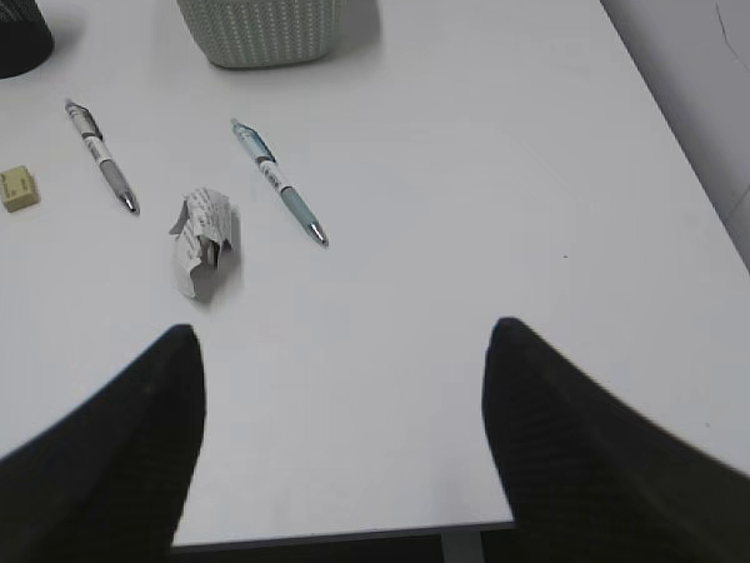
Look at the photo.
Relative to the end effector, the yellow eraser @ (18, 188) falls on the left.
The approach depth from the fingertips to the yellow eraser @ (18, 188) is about 0.329 meters.
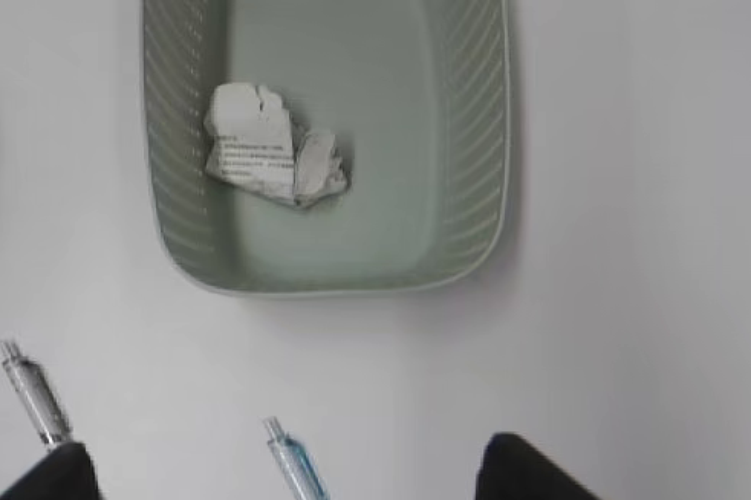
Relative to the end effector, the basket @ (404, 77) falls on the right.
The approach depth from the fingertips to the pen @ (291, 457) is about 0.227 meters.
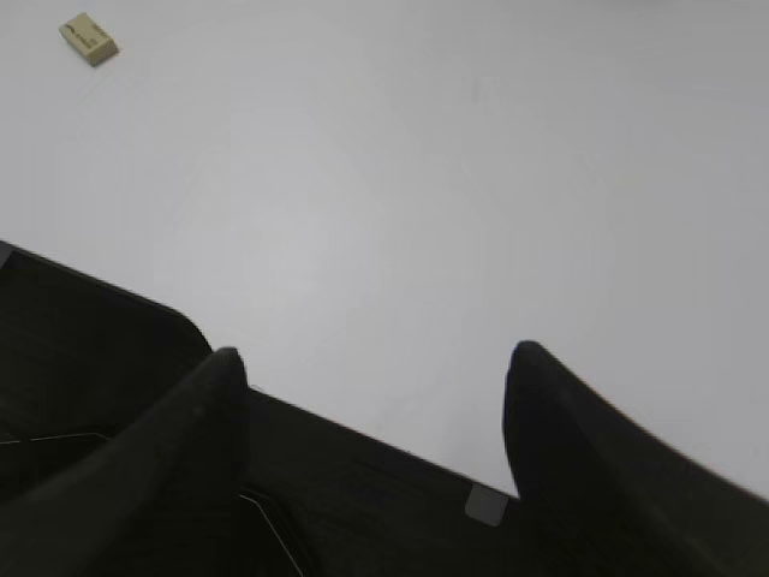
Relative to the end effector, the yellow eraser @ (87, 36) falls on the left.
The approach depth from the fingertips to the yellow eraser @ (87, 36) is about 0.319 meters.
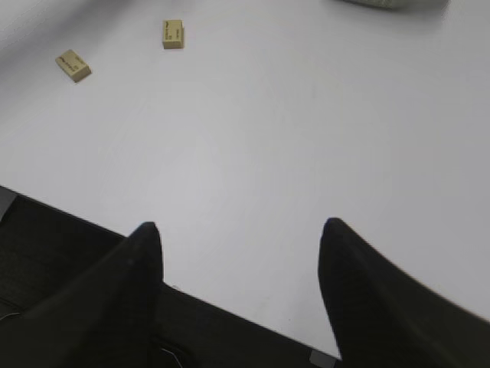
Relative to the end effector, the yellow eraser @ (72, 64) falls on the left.
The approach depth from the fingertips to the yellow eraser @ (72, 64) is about 0.314 meters.
